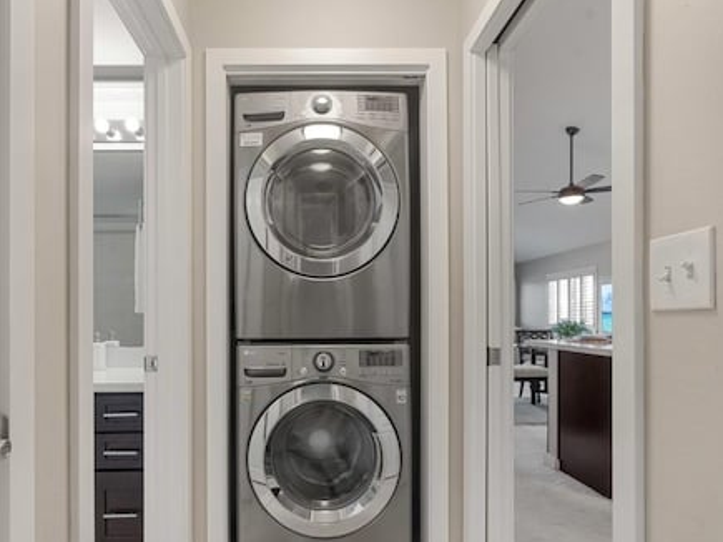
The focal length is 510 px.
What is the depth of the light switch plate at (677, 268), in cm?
81.1
